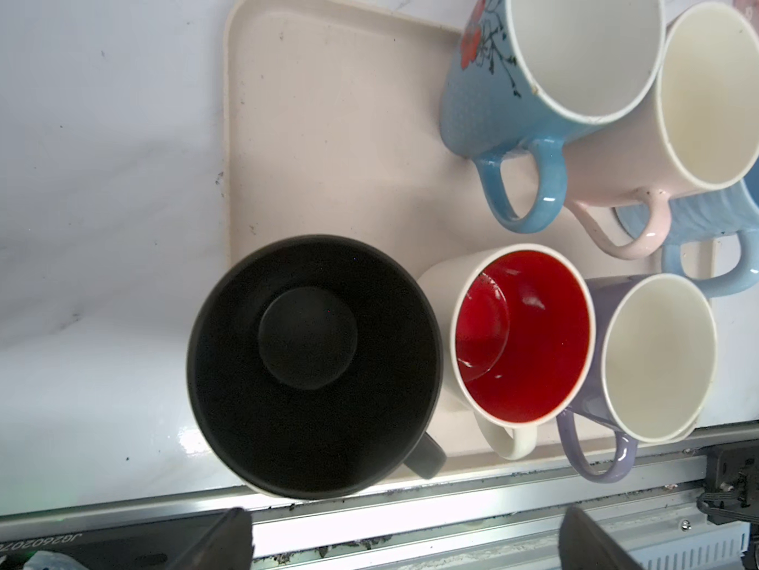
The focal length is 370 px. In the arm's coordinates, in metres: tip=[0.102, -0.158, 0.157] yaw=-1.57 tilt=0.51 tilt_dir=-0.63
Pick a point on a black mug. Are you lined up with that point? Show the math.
Black mug: at (311, 366)
Spot straight below the gripper: (347, 427)
Offset right in the image ~ -0.011 m
Offset up in the image ~ 0.019 m
Image right, in the arm's axes = (cos(yaw), sin(yaw)) = (cos(-1.57), sin(-1.57)) = (0.001, -1.000)
Image up, in the arm's axes = (-sin(yaw), cos(yaw)) = (1.000, 0.001)
Move = offset right * image right + offset up * image up = -0.011 * (0.001, -1.000) + 0.019 * (1.000, 0.001) = (0.019, 0.011) m
Target = tip + move = (0.102, -0.158) + (0.019, 0.011) = (0.121, -0.147) m
Distance to move = sqrt(0.019**2 + 0.011**2) = 0.022 m
Lined up (within 0.02 m)? 0.022 >= 0.02, so no
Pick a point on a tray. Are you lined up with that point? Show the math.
Tray: at (329, 143)
Spot straight below the gripper: (347, 427)
Offset right in the image ~ 0.002 m
Offset up in the image ~ 0.143 m
Image right, in the arm's axes = (cos(yaw), sin(yaw)) = (cos(-1.57), sin(-1.57)) = (0.001, -1.000)
Image up, in the arm's axes = (-sin(yaw), cos(yaw)) = (1.000, 0.001)
Move = offset right * image right + offset up * image up = 0.002 * (0.001, -1.000) + 0.143 * (1.000, 0.001) = (0.143, -0.002) m
Target = tip + move = (0.102, -0.158) + (0.143, -0.002) = (0.245, -0.160) m
Distance to move = sqrt(0.143**2 + (-0.002)**2) = 0.143 m
Lined up (within 0.02 m)? 0.143 >= 0.02, so no
